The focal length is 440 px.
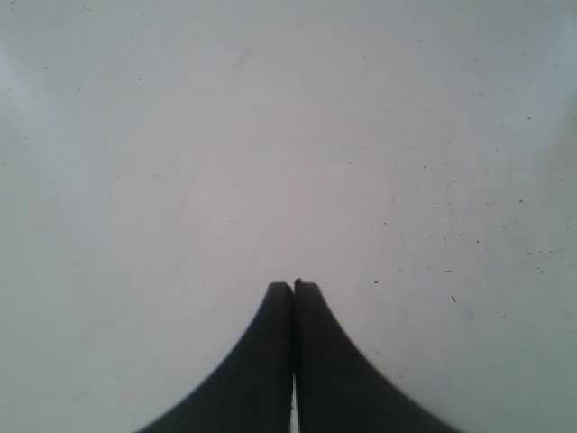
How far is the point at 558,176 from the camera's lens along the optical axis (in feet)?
0.962

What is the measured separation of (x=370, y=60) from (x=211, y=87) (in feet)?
0.455

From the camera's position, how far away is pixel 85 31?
47.1cm

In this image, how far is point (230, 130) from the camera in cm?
34.9

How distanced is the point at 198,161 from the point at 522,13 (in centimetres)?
31.9

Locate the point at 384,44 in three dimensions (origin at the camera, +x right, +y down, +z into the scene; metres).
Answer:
(0.087, -0.135, 0.397)

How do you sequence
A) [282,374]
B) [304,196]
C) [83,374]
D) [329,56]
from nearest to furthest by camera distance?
[282,374] < [83,374] < [304,196] < [329,56]

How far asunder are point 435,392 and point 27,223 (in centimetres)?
28.0

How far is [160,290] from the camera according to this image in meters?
0.268

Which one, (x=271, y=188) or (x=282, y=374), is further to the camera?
(x=271, y=188)

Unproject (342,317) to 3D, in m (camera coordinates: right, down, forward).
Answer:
(0.031, 0.067, 0.247)

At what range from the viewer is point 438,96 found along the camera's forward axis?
1.137 ft

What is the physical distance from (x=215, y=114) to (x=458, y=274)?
0.723 ft

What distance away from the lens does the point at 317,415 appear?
0.206 feet

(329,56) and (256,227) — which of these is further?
(329,56)

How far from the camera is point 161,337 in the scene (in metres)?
0.248

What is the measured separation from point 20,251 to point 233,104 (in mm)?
188

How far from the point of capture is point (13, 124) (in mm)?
380

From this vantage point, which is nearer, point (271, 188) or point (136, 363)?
point (136, 363)

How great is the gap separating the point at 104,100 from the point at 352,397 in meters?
0.379

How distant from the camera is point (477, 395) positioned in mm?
215

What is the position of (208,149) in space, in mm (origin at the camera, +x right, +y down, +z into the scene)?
(-60, -36, 338)

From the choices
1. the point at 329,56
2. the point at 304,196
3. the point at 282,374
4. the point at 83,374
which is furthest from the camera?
the point at 329,56
